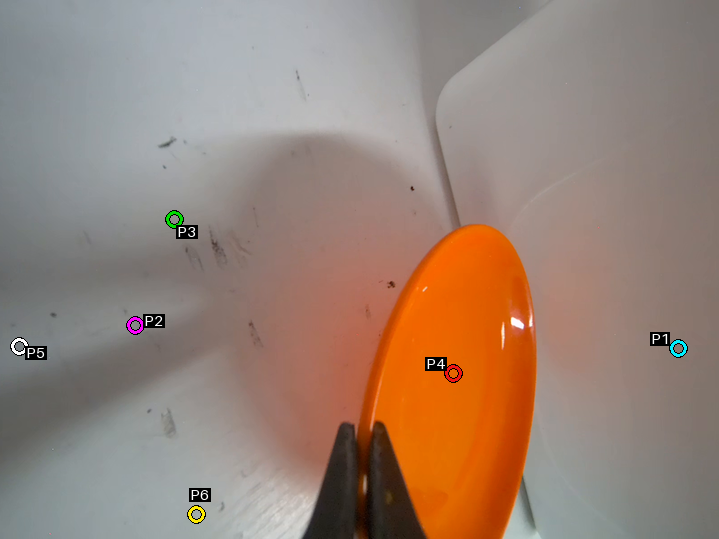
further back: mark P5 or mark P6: Mark P6
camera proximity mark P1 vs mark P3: Mark P3
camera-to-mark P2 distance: 104 mm
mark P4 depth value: 150 mm
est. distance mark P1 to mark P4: 100 mm
